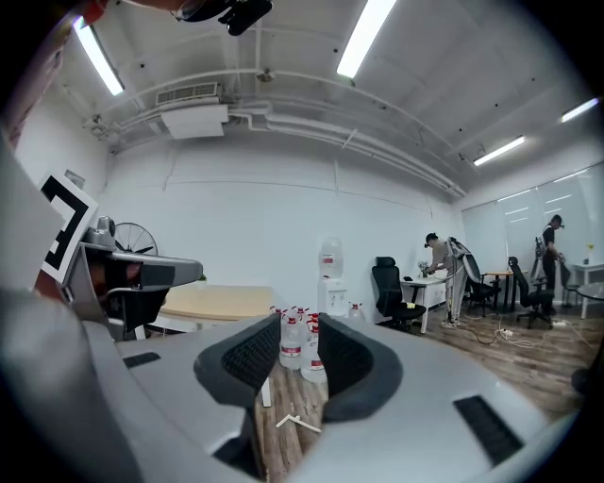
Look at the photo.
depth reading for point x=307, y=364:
0.95m
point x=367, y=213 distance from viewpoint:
2.05m
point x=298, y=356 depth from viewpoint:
1.11m
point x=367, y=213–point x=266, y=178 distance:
1.56m
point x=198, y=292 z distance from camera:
1.01m
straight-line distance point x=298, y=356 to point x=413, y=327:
1.80m
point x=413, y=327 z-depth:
1.64m
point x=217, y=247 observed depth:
1.54m
